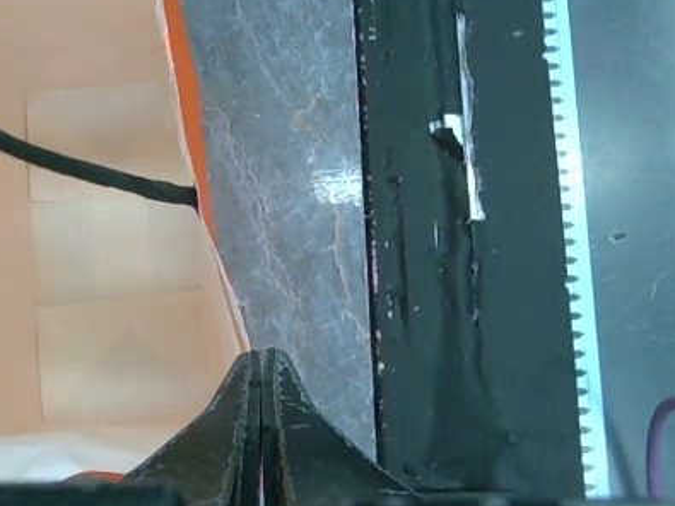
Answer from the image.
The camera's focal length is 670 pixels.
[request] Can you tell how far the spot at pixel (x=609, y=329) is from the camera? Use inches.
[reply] The depth is 16.1 inches.
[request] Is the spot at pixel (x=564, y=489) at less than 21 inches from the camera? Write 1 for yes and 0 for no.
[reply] 1
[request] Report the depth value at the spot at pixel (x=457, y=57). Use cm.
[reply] The depth is 43.0 centimetres.
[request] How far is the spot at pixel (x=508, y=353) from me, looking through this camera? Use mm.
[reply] Somewhere near 405 millimetres.
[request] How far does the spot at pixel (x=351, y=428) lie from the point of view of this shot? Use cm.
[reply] The spot at pixel (x=351, y=428) sits about 40.1 centimetres away.
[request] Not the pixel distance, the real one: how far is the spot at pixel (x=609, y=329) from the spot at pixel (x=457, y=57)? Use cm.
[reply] They're about 18.8 centimetres apart.
